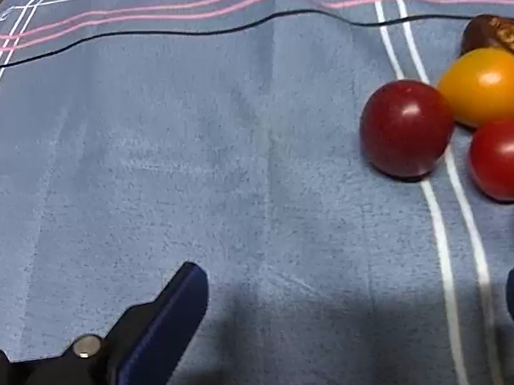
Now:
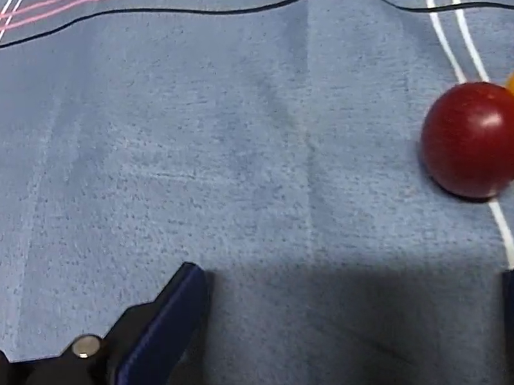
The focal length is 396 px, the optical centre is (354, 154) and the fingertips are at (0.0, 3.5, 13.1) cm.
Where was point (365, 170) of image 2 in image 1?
[315, 158]
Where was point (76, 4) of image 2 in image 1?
[78, 28]
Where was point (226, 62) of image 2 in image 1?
[206, 75]
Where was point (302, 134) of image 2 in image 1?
[265, 130]
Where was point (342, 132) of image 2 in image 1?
[299, 128]
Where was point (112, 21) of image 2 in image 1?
[110, 42]
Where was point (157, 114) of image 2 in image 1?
[150, 118]
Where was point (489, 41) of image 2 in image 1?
[431, 48]
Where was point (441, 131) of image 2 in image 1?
[372, 122]
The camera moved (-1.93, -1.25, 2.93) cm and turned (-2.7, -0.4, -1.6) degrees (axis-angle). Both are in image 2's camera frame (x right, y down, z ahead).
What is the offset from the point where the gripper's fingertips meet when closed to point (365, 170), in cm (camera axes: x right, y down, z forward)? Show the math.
Same point in image 1: (315, 158)
Lens distortion: small
With the camera's turn undone = (315, 158) rotated by (2.7, 0.4, 1.6) degrees = (318, 138)
Disparity in x = 318 - 365 = -47 px
Pixels from centre = 318 - 354 = -36 px
Depth = (focal length × move right - pixels from centre × move ahead) / disparity = (396 × (-1.93) - (-36) × 2.93) / (-47) = (-764.28 - (-105.48)) / (-47) = -658.8 / (-47) = 14.0 cm
Right of the camera = (x - centre x) × depth / focal length = (365 - 354) × 14.0 / 396 = 0.4 cm
Down from the camera = (y - centre y) × depth / focal length = (170 - 154) × 14.0 / 396 = 0.6 cm
Offset = (right, down, depth) - fingertips = (0.4, 0.6, 14.0) - (0.0, 3.5, 13.1) = (0.4, -2.9, 0.9) cm
Is that point where the fingertips would close? no
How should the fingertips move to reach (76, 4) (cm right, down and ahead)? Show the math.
Same point in image 1: (78, 28)
Lens distortion: too large to triangulate
Depth by eye ≈ 19.5 cm
Right of the camera ≈ -17.9 cm
Down from the camera ≈ -9.6 cm
Offset = (right, down, depth) - fingertips = (-17.9, -9.6, 19.5) - (0.0, 3.5, 13.1) = (-17.9, -13.1, 6.4) cm
Is that point where the fingertips would close? no
